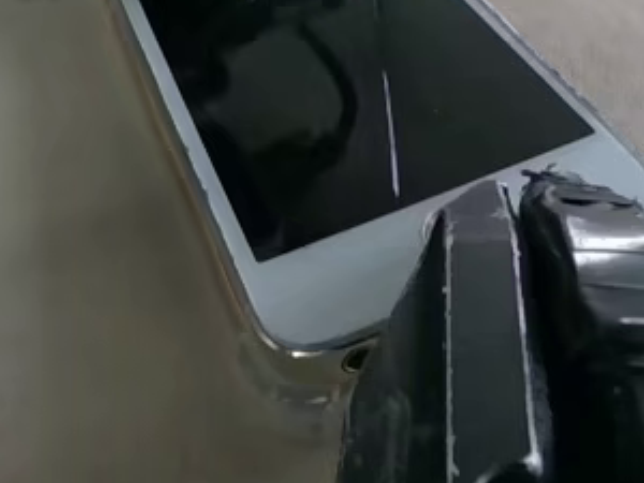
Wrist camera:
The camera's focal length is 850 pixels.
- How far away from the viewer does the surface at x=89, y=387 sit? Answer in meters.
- roughly 0.105 m
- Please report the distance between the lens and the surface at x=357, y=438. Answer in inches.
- roughly 2.5 in
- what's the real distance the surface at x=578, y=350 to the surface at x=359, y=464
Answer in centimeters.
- roughly 1.9 cm
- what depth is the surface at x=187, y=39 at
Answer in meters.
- roughly 0.137 m
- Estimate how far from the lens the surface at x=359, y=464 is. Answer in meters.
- roughly 0.062 m
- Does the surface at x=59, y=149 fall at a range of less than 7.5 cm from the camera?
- no
